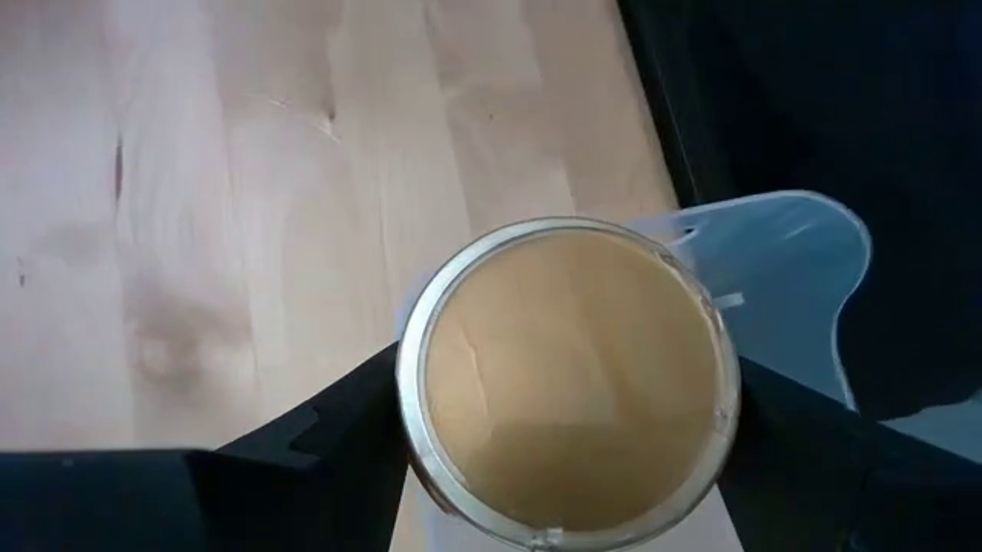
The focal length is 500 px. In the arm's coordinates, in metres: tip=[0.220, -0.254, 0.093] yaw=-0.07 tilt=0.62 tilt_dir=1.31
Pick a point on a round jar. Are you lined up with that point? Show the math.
Round jar: at (568, 376)
Spot straight below the gripper: (541, 368)
Offset right in the picture ≈ -0.001 m
Offset up in the picture ≈ -0.003 m
Picture right, in the arm's axes = (cos(yaw), sin(yaw)) = (cos(-0.07), sin(-0.07)) = (0.998, -0.070)
Picture up, in the arm's axes = (-sin(yaw), cos(yaw)) = (0.070, 0.998)
Move = offset right × picture right + offset up × picture up = -0.001 × (0.998, -0.070) + (-0.003) × (0.070, 0.998) = (-0.001, -0.003) m
New position = tip + move = (0.220, -0.254) + (-0.001, -0.003) = (0.219, -0.257) m
Distance to move = √((-0.001)² + (-0.003)²) = 0.003 m
Lined up (within 0.02 m)? 0.003 < 0.02, so yes
